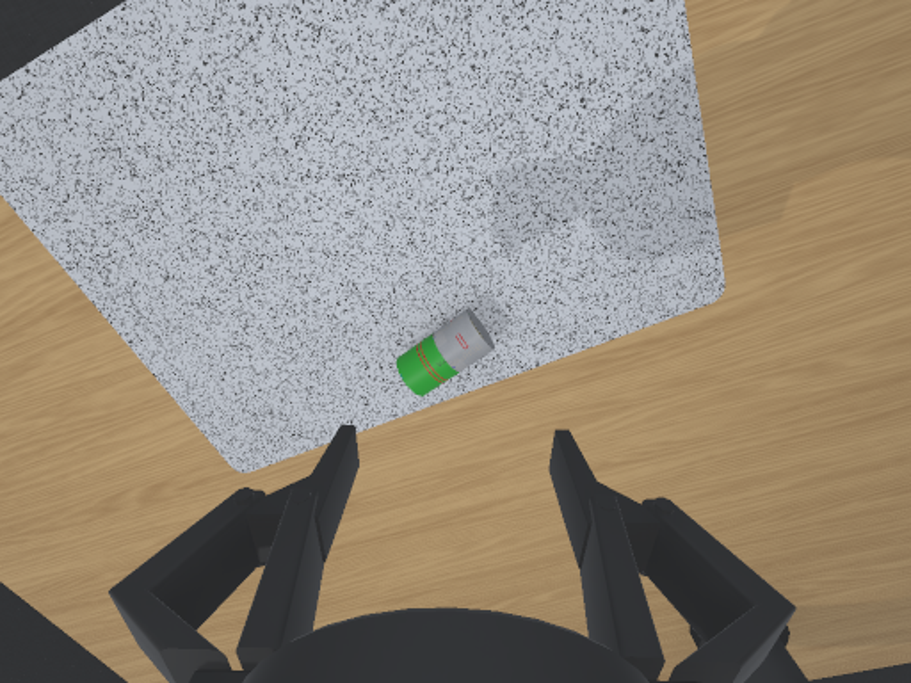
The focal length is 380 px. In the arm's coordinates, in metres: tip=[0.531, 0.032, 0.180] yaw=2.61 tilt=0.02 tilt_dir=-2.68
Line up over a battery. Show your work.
Battery: at (445, 353)
Going straight down, the gripper lands at: (455, 324)
Offset right in the picture ≈ -0.006 m
Offset up in the picture ≈ -0.017 m
Picture right, in the arm's axes = (cos(yaw), sin(yaw)) = (cos(2.61), sin(2.61)) = (-0.862, 0.507)
Picture up, in the arm's axes = (-sin(yaw), cos(yaw)) = (-0.507, -0.862)
Move = offset right × picture right + offset up × picture up = -0.006 × (-0.862, 0.507) + (-0.017) × (-0.507, -0.862) = (0.014, 0.012) m
New position = tip + move = (0.531, 0.032) + (0.014, 0.012) = (0.545, 0.044) m
Distance to move = √(0.014² + 0.012²) = 0.018 m
Lined up before moving (within 0.02 m)? 0.018 < 0.02, so yes
